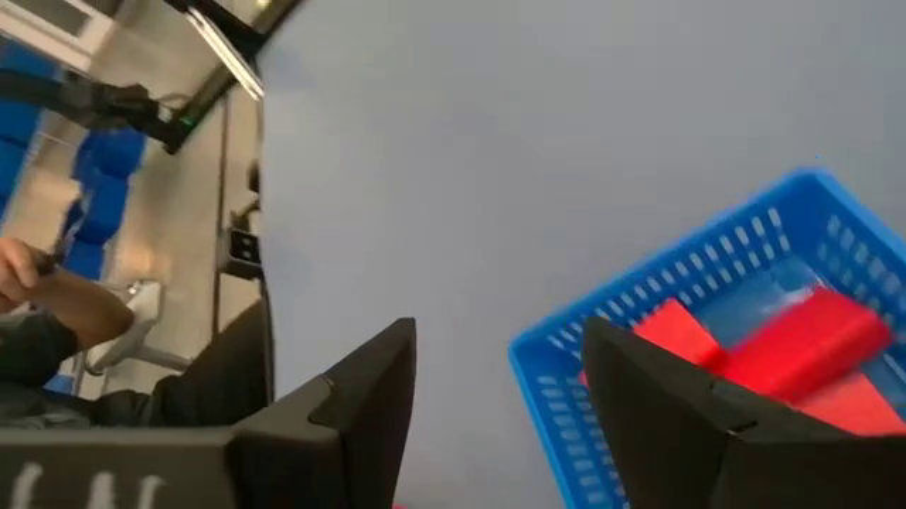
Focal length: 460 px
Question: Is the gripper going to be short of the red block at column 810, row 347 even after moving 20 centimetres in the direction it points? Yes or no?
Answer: No

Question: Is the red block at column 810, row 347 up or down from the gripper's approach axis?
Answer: Down

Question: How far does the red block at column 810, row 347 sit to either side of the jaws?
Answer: Right: 0.140 metres

